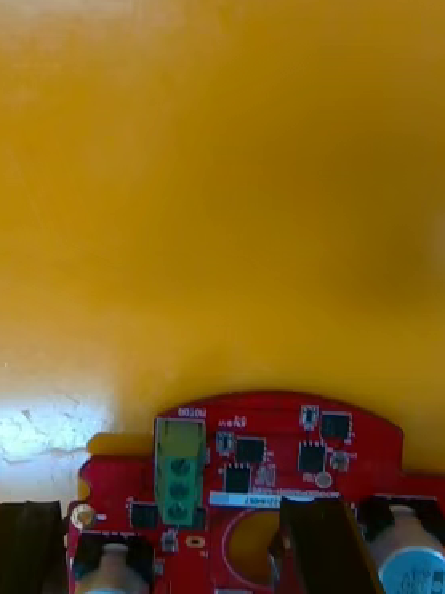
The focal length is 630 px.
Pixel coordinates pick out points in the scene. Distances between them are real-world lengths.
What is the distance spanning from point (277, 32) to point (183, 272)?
5.0 centimetres

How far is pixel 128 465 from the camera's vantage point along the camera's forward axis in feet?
0.472

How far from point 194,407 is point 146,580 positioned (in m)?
0.040

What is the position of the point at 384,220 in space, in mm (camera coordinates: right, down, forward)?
(31, -15, 124)

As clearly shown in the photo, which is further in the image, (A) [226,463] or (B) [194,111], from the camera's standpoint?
(A) [226,463]

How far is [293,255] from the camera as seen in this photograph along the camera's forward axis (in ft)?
0.417

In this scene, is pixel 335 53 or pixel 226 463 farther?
pixel 226 463

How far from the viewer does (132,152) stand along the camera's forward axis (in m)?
0.117

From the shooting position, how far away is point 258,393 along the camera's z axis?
13.9 cm

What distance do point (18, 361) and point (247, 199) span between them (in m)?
0.060

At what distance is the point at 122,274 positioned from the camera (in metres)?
0.127

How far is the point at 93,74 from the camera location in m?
0.111

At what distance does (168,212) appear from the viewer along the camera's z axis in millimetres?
123

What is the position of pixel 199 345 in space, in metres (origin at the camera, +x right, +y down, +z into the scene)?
(-0.005, 0.010, 0.135)

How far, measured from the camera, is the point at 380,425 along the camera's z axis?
143 mm

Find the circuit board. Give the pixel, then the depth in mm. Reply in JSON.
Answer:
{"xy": [288, 453], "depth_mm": 144}

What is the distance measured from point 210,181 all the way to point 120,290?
0.029 m
